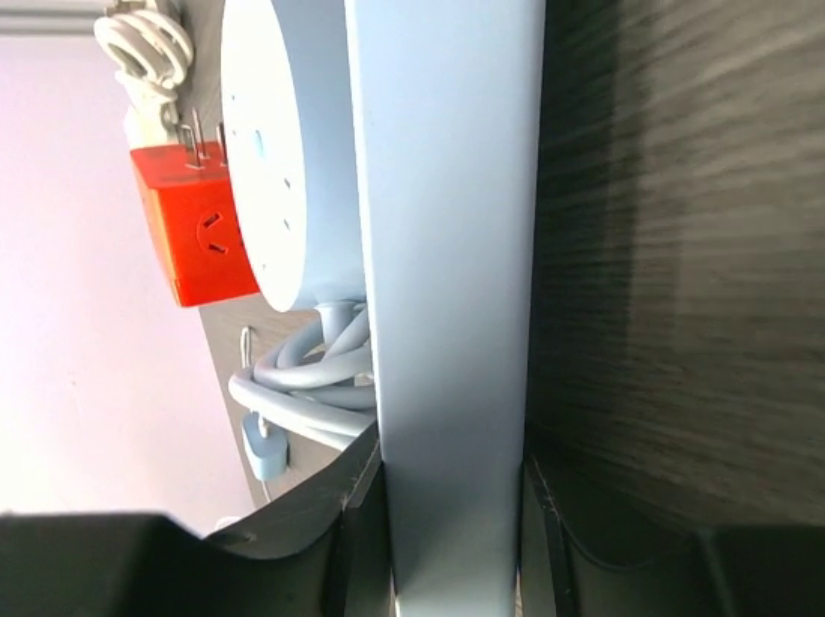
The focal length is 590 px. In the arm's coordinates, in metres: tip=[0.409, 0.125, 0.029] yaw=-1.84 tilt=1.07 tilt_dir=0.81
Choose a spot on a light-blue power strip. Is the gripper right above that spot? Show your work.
Light-blue power strip: pixel (447, 225)
Where the gripper would land: (513, 412)
Error right in the image ≈ 0.028 m (measured parallel to the ground, though from here the point appears left of the landing spot)
Error up in the image ≈ 0.059 m
Image right, in the arm's axes = (cos(yaw), sin(yaw)) = (cos(-1.84), sin(-1.84)) = (-0.266, -0.964)
Image up, in the arm's axes = (-sin(yaw), cos(yaw)) = (0.964, -0.266)
Move = error right · image right + error up · image up = 0.028 · (-0.266, -0.964) + 0.059 · (0.964, -0.266) = (0.049, -0.043) m
New position = tip + move = (0.409, 0.125) + (0.049, -0.043) = (0.458, 0.082) m
Distance to move = √(0.049² + (-0.043)²) = 0.065 m
Lined up (within 0.02 m)? 0.065 ≥ 0.02, so no
